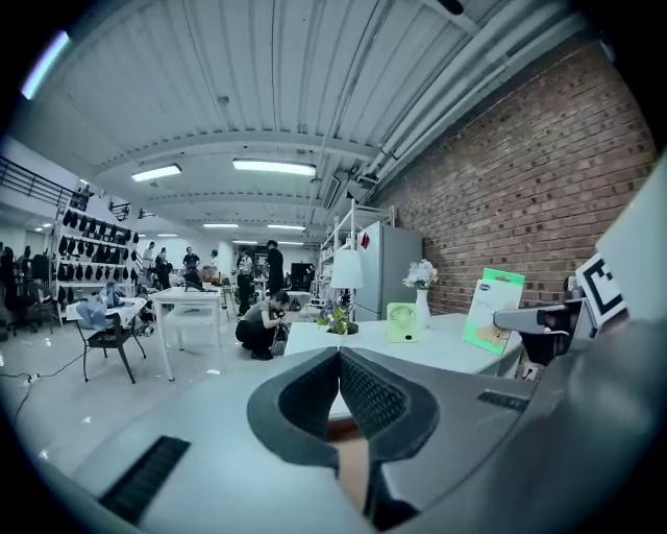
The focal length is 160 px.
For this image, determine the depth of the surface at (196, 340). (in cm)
162.5 centimetres

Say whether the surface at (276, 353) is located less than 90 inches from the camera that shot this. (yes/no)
Yes

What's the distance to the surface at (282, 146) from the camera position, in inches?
66.5 inches

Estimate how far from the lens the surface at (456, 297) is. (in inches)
45.2 inches

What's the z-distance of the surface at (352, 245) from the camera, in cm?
185.6 centimetres

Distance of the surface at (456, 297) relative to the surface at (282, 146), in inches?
101.2 inches

